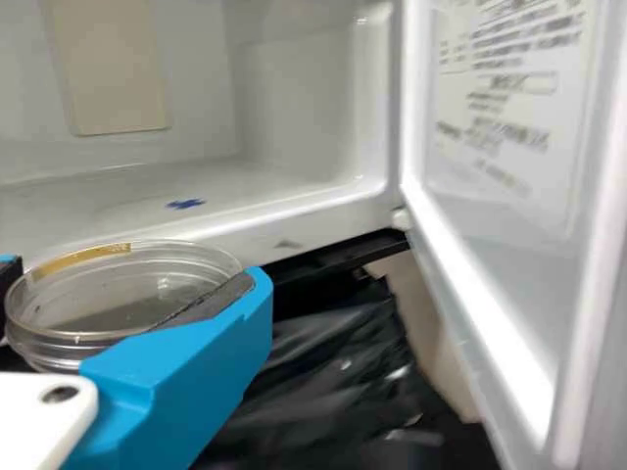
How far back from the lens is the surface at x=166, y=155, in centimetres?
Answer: 46.4 centimetres.
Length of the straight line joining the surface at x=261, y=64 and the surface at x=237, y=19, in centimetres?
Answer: 4.8 centimetres.
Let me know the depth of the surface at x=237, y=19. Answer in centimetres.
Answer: 42.7 centimetres.
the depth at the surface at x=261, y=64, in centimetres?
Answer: 42.8 centimetres.
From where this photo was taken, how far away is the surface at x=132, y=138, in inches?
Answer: 17.6 inches.
